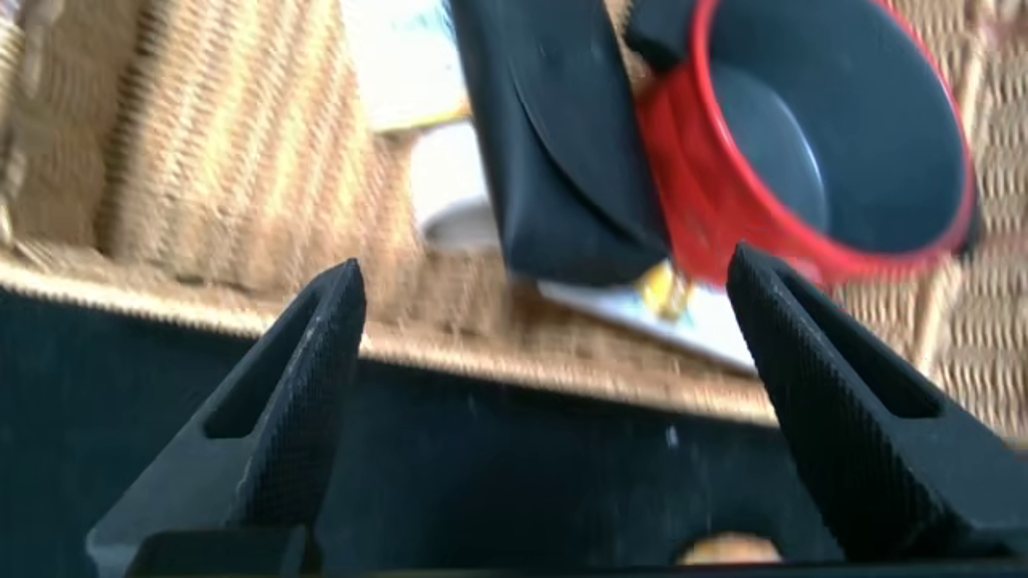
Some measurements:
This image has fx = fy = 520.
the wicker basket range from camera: 23 cm
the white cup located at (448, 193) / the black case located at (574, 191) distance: 6 cm
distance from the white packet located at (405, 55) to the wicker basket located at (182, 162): 11 cm
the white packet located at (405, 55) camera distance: 24 cm
